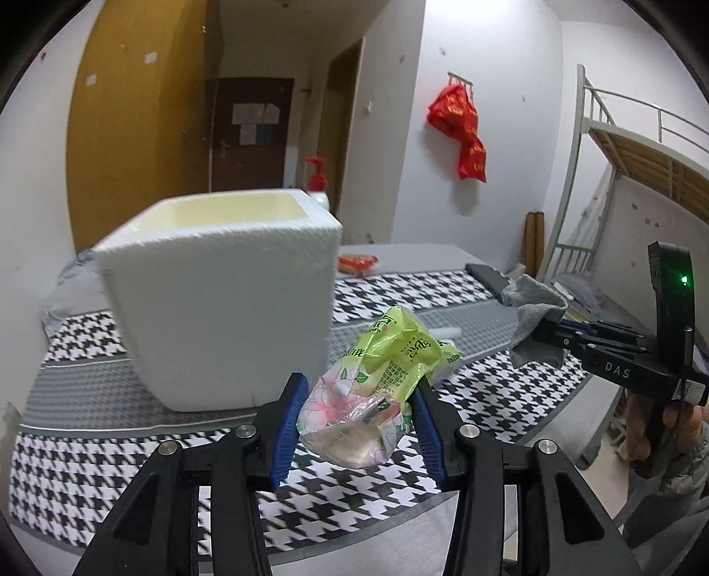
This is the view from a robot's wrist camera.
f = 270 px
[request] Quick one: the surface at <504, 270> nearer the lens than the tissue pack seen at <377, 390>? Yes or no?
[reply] No.
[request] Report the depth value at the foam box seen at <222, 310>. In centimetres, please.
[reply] 16.6 centimetres.
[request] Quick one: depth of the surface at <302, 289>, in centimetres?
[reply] 18.0 centimetres from the camera.
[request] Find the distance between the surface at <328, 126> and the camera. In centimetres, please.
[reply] About 233.0 centimetres from the camera.
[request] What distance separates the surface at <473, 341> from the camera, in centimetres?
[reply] The surface at <473, 341> sits about 35.7 centimetres away.
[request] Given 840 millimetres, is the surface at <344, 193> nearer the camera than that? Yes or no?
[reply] No.
